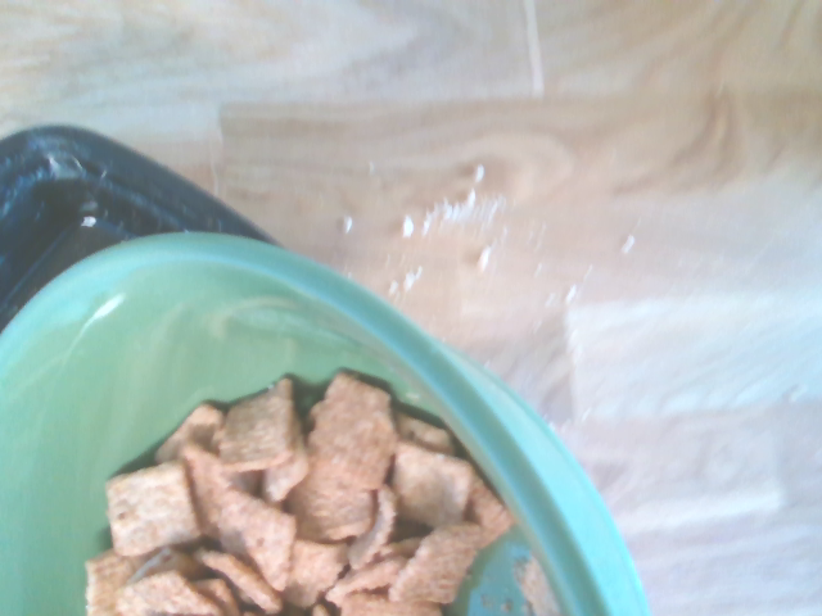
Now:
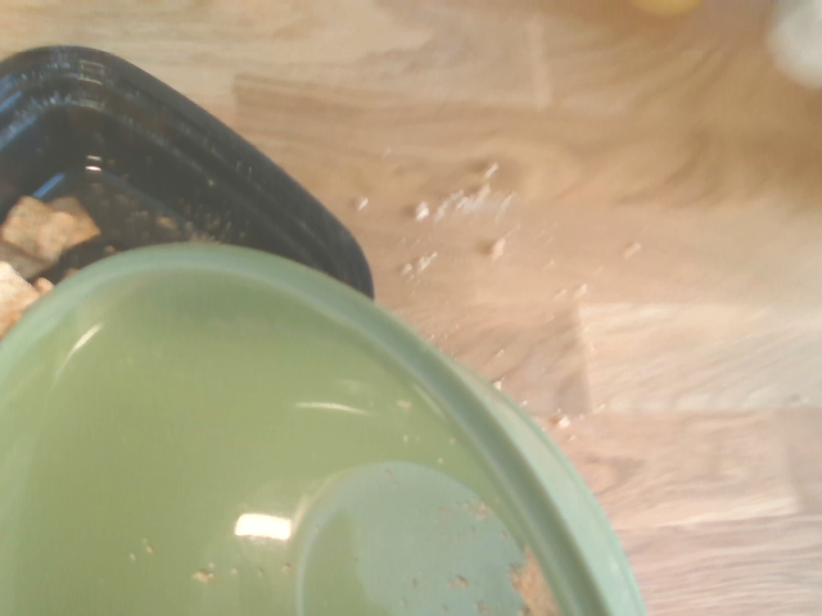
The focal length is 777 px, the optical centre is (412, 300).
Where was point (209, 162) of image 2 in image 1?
[184, 220]
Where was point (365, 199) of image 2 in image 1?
[350, 220]
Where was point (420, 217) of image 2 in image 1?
[406, 232]
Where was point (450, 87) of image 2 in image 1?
[437, 91]
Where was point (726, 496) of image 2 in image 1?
[713, 489]
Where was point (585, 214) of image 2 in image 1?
[578, 214]
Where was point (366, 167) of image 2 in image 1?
[352, 185]
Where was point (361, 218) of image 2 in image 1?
[347, 240]
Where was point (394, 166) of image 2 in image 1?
[380, 181]
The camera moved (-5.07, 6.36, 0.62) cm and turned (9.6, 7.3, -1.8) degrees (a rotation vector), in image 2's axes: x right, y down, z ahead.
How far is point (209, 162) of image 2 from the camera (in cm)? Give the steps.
Match in image 1: (184, 220)
Lens distortion: small
Corrected for the turn = (184, 220) rotated by (-9.6, -7.3, 1.8) degrees = (73, 341)
Shift in y = 341 - 162 = 179 px
Pixels from centre = 341 - 300 = 41 px
Depth = (focal length * move down - pixels from centre * move ahead) / shift = (777 * 6.36 - 41 * 0.62) / 179 = (4941.72 - 25.42) / 179 = 4916.3 / 179 = 27.5 cm
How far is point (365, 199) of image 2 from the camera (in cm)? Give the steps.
Match in image 1: (350, 220)
Lens distortion: small
Corrected for the turn = (350, 220) rotated by (-9.6, -7.3, 1.8) degrees = (250, 347)
Shift in y = 347 - 199 = 148 px
Pixels from centre = 347 - 300 = 47 px
Depth = (focal length * move down - pixels from centre * move ahead) / shift = (777 * 6.36 - 47 * 0.62) / 148 = (4941.72 - 29.14) / 148 = 4912.58 / 148 = 33.2 cm
